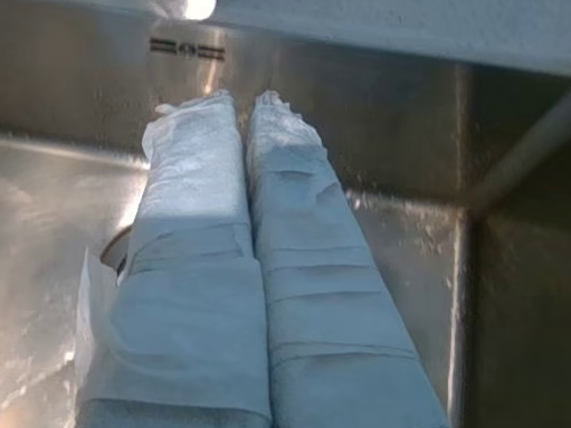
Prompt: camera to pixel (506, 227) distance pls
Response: 56.3 centimeters

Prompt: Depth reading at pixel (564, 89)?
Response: 45.7 centimeters

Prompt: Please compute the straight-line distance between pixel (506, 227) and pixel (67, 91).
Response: 34.3 centimeters

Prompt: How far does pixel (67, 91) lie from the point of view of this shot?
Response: 52.6 centimeters

